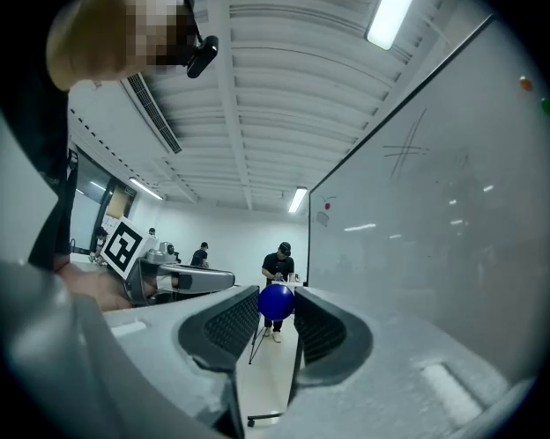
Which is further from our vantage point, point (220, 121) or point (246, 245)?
point (246, 245)

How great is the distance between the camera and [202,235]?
3.672 meters

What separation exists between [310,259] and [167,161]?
130.74 inches

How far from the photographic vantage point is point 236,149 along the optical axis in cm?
184.6

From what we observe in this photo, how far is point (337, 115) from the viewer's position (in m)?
1.295

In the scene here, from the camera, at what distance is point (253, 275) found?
346.9cm

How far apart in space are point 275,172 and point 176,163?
2.153 m

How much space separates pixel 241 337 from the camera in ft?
0.223

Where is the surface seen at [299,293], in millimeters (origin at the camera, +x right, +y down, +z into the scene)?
(18, 55, 90)

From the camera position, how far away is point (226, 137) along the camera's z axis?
1.780 m

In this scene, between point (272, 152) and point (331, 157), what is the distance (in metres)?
0.969

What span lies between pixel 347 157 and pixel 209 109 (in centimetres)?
182.8

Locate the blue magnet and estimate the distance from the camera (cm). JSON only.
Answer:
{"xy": [276, 301], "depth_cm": 9.4}

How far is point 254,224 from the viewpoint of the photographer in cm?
390.4

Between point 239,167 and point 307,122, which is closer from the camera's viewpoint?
point 307,122

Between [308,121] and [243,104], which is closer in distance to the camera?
[243,104]

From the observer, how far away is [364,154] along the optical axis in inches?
16.52

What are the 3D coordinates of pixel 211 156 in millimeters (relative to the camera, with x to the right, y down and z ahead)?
(-1165, -1174, 2202)
